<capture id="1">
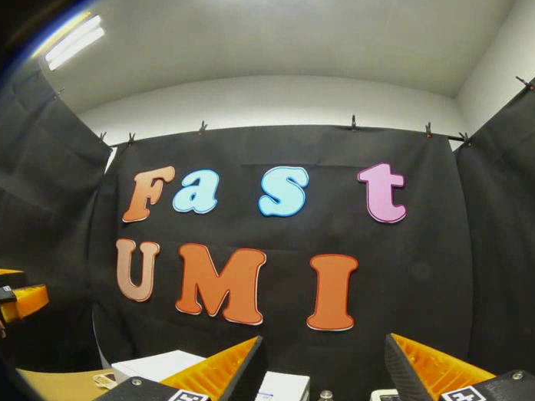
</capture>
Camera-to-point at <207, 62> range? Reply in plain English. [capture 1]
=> In camera coordinates, the point at <207, 62> has a depth of 175.5 centimetres.
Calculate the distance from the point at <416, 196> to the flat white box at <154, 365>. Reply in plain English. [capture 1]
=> A string stretched from the point at <416, 196> to the flat white box at <154, 365> would measure 106.4 centimetres.
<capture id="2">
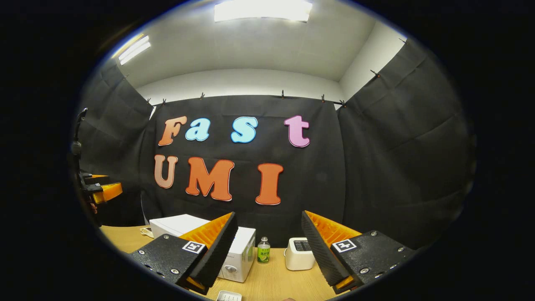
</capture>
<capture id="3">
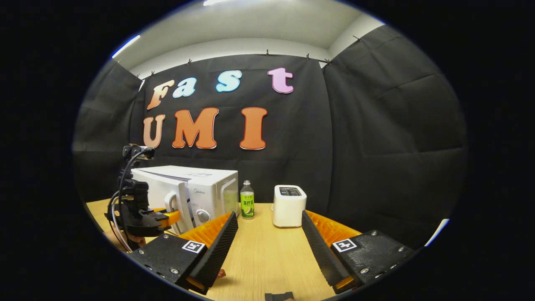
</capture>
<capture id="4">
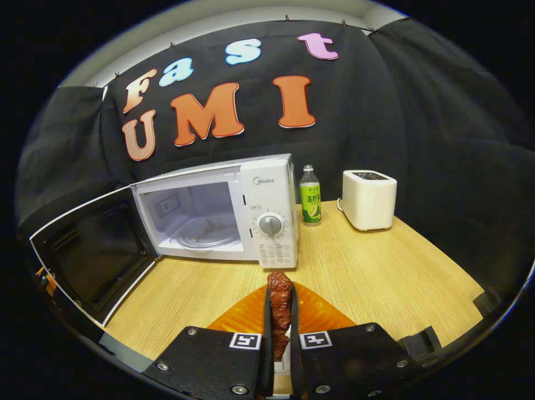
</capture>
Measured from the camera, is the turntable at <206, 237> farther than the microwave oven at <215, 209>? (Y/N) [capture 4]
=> N
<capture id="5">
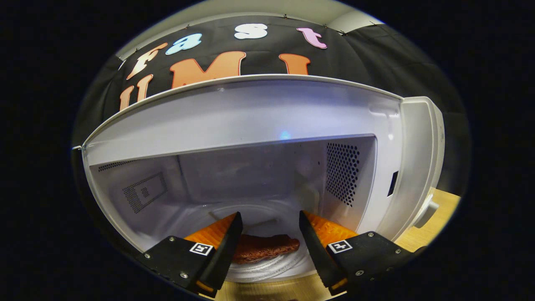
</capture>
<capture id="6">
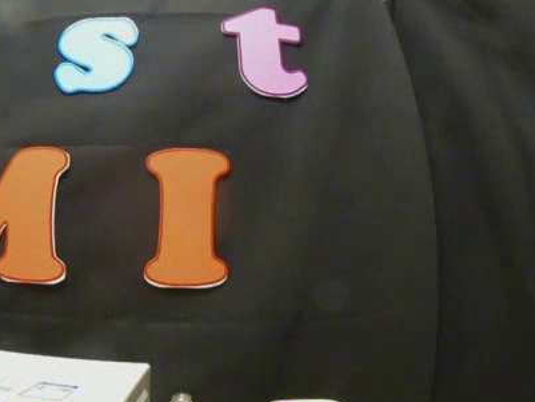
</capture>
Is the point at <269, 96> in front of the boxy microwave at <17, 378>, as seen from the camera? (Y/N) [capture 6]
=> N
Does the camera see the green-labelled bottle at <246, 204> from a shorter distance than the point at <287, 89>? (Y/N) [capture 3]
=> Y
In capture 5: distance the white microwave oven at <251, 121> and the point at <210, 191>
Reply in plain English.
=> A string stretched from the white microwave oven at <251, 121> to the point at <210, 191> would measure 29.7 centimetres.
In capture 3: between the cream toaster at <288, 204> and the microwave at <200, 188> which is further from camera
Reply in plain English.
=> Of the cream toaster at <288, 204> and the microwave at <200, 188>, the more distant from the viewpoint is the cream toaster.
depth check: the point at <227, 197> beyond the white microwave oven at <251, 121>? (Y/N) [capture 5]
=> Y
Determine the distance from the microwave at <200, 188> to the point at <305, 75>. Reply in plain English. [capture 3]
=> The distance separating the microwave at <200, 188> and the point at <305, 75> is roughly 104.9 centimetres.
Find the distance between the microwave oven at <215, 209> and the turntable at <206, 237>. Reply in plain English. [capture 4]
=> From the microwave oven at <215, 209> to the turntable at <206, 237> it is 19.4 centimetres.
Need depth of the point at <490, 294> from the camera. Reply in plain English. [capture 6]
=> The distance from the camera to the point at <490, 294> is 74.4 centimetres.
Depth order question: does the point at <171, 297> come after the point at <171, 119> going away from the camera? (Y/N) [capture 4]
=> N
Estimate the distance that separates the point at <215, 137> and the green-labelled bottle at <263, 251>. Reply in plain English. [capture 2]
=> The vector from the point at <215, 137> to the green-labelled bottle at <263, 251> has a length of 84.9 centimetres.
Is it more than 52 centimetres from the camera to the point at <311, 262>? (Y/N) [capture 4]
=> N
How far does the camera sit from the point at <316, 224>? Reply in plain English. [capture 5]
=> Measured from the camera, the point at <316, 224> is 10.8 centimetres away.
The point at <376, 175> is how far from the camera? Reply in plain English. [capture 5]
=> From the lens, the point at <376, 175> is about 6.4 centimetres away.
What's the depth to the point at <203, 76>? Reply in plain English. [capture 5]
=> The range from the camera to the point at <203, 76> is 39.3 centimetres.
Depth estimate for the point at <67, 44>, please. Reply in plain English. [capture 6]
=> The point at <67, 44> appears at a camera distance of 81.3 centimetres.
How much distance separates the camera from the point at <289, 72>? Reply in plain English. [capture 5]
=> The point at <289, 72> is at a depth of 46.3 centimetres.
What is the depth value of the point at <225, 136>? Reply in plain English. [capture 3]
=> The camera sees the point at <225, 136> at a depth of 79.1 centimetres.
